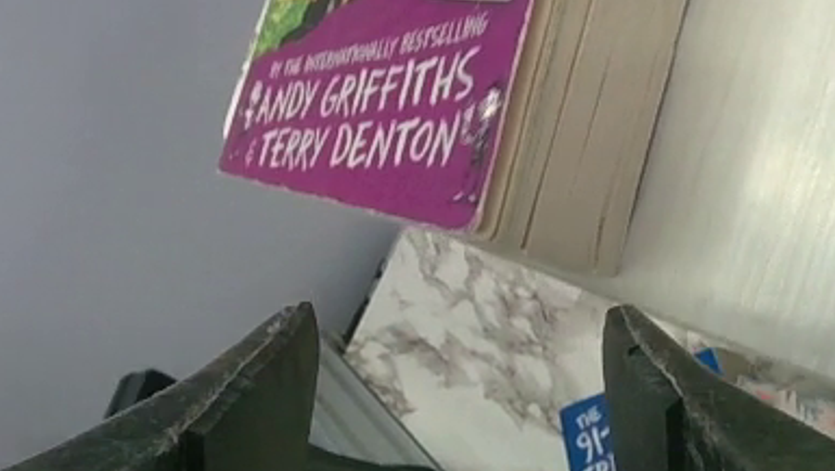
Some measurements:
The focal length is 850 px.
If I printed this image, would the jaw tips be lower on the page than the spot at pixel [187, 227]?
Yes.
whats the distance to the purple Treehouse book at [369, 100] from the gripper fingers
2.4 in.
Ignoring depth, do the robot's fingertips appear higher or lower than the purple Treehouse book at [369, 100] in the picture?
Lower.
